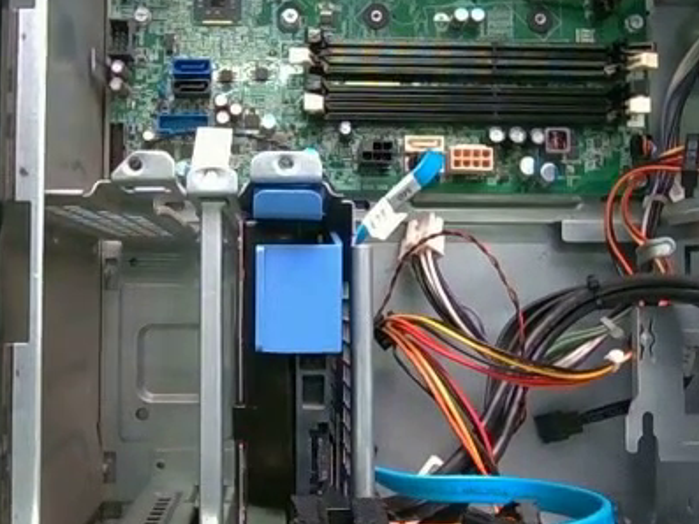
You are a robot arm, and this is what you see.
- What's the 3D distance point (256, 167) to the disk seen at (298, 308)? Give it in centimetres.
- The distance is about 3.5 cm.
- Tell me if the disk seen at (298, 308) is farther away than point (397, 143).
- no
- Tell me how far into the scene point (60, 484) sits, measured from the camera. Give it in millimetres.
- I'd say 231 mm.
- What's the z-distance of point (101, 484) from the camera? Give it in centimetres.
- I'd say 29.6 cm.
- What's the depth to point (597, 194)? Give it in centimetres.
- Close to 32.5 cm.
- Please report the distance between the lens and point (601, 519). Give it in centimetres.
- The depth is 14.9 cm.
